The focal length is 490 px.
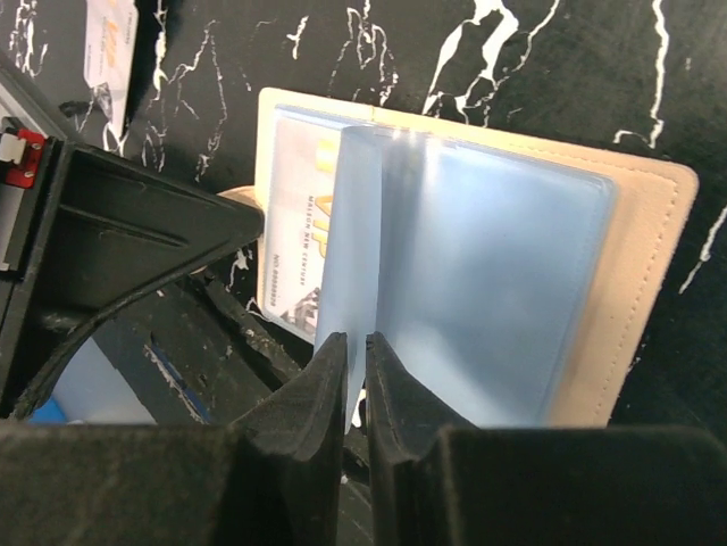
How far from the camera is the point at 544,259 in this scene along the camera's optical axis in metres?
0.144

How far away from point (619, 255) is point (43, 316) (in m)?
0.185

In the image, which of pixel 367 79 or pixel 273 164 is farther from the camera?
pixel 273 164

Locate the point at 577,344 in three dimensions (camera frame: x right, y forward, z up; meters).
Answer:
(0.063, 0.144, -0.021)

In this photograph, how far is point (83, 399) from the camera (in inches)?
17.65

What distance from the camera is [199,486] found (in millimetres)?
31

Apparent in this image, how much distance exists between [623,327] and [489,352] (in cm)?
4.2

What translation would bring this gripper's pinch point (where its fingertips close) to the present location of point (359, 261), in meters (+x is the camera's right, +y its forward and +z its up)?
(0.001, 0.036, 0.025)

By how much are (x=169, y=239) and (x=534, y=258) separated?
13.7 centimetres

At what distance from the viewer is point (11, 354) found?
0.158m

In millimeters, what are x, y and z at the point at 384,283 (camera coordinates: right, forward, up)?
(8, 182, -4)

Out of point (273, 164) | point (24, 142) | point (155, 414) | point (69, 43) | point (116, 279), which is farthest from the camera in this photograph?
point (155, 414)

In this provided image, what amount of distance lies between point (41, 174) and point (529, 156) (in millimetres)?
161

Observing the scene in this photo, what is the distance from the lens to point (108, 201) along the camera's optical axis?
0.186m

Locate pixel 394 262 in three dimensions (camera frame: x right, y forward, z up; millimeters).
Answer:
(11, 177, 4)

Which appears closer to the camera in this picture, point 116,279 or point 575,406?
point 575,406

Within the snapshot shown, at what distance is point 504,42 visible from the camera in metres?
0.145

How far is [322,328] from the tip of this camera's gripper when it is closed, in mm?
55

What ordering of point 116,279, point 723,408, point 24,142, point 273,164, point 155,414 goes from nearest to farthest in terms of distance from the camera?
point 723,408, point 24,142, point 116,279, point 273,164, point 155,414

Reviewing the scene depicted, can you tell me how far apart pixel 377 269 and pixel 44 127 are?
33.2 centimetres

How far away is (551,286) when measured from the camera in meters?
0.145

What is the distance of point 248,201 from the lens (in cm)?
21.8

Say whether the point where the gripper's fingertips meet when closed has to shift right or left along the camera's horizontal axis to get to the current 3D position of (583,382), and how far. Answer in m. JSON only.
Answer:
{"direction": "right", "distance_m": 0.068}

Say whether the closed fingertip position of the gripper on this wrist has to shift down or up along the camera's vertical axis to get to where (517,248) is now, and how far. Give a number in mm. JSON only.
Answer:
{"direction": "up", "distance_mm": 28}

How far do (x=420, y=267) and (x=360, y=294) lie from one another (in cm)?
2.8

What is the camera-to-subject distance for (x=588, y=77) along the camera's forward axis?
133 millimetres
